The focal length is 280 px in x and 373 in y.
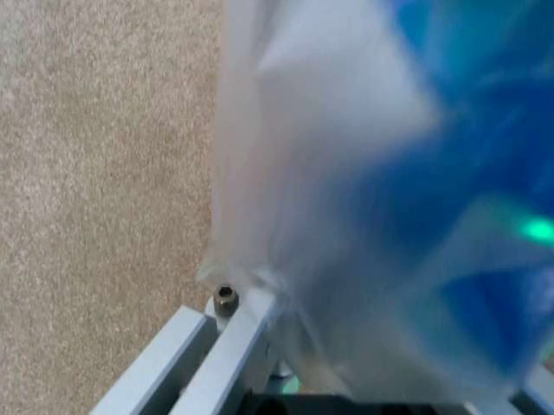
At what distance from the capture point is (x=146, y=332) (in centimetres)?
30.9

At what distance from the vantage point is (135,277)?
0.319 m

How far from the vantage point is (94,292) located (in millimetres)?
313

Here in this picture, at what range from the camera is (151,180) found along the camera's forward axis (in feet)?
1.110

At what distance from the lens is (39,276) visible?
31.1 centimetres

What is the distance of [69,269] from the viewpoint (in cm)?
31.5

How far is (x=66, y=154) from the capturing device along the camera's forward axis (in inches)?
13.21

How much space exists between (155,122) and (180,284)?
0.503 ft

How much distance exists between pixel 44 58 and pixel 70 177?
0.126m

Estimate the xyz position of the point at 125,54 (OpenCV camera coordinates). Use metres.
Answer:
(-0.196, -0.149, 0.359)

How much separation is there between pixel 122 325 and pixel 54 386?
80 mm

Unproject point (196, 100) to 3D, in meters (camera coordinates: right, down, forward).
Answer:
(-0.104, -0.103, 0.359)

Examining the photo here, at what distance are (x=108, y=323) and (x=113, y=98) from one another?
8.04 inches

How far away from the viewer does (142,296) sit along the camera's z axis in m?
0.316

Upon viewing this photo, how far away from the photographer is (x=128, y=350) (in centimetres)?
30.5

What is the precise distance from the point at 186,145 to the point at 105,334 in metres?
0.184

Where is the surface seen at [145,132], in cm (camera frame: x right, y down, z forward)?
(-16.3, -7.0, 34.7)

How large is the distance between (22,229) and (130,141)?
0.454 feet
